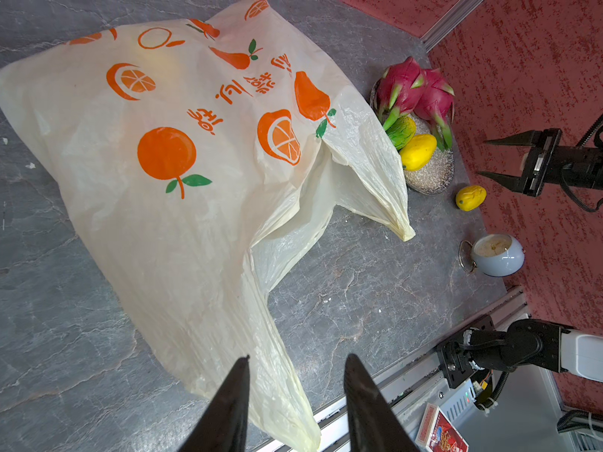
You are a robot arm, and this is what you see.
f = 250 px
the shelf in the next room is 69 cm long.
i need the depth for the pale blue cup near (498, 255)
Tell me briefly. Maybe 52.2 cm.
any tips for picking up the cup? keep it upright and grip it gently around the sides, since there seems to be something inside.
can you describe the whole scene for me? a thin whitish plastic bag printed with orange fruit is spread over a grey, marble-look tabletop. near the table's edge there's a dish with pink dragon fruit and a yellow fruit, plus another yellow fruit and a pale blue cup. black gripper fingers poke in from the bottom, and more robot parts show on the right against a red patterned surface.
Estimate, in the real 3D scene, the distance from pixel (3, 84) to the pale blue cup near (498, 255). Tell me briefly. That's roughly 71.8 cm.
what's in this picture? a robot's view of a grey table with a fruit-print plastic bag, some fruit and a cup on it.
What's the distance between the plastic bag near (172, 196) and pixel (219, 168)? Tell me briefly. Straight line: 4.0 cm.
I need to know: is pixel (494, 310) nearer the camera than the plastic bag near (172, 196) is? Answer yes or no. no
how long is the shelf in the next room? it's 69 cm long.
